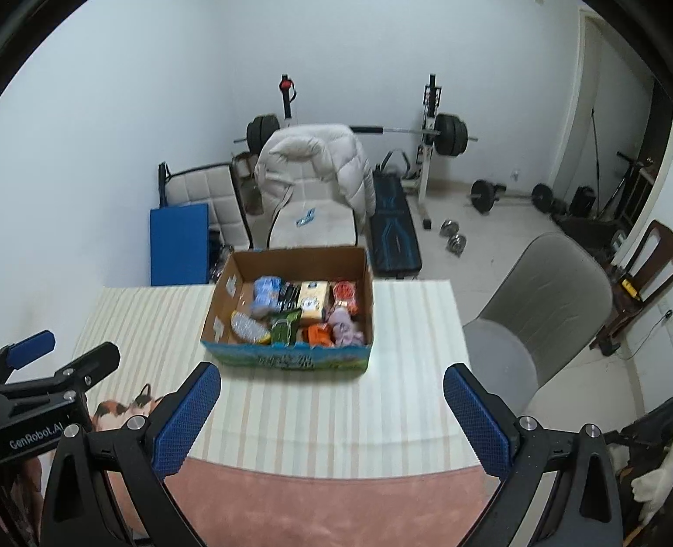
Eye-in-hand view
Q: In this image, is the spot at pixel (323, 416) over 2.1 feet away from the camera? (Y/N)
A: N
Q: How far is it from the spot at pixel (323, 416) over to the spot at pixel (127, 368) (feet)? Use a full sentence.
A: Taking depth into account, the spot at pixel (323, 416) and the spot at pixel (127, 368) are 1.8 feet apart.
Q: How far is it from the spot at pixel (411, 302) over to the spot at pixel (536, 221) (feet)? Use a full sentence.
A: The spot at pixel (536, 221) lies at a distance from the spot at pixel (411, 302) of about 7.3 feet.
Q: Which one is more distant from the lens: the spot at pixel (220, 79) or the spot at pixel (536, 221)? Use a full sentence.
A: Given the spot at pixel (220, 79) and the spot at pixel (536, 221), the farther one from the lens is the spot at pixel (536, 221).
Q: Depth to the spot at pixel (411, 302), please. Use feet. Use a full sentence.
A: The range from the camera to the spot at pixel (411, 302) is 2.1 feet.
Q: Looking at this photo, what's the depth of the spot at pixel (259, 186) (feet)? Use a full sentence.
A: The distance from the camera to the spot at pixel (259, 186) is 4.6 feet.
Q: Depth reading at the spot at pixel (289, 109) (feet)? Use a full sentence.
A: The spot at pixel (289, 109) is at a depth of 5.1 feet.
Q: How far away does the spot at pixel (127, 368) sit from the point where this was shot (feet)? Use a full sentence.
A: The image puts the spot at pixel (127, 368) at a depth of 1.7 feet.
